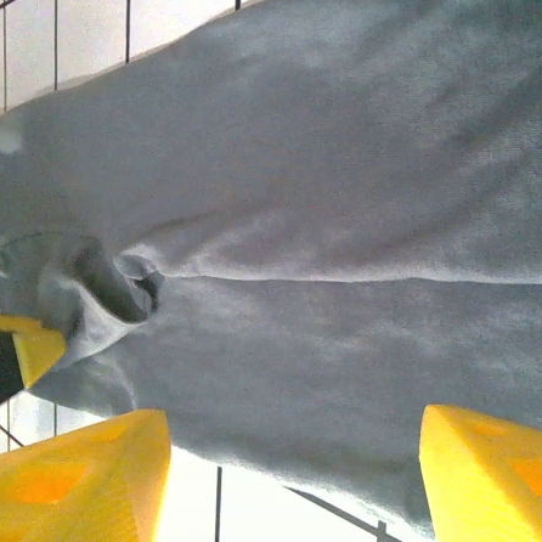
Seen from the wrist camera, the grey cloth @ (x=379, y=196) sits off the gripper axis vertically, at 0.8 cm up.
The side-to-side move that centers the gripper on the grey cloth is 3.6 cm right.
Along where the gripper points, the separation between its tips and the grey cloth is 11.4 cm.
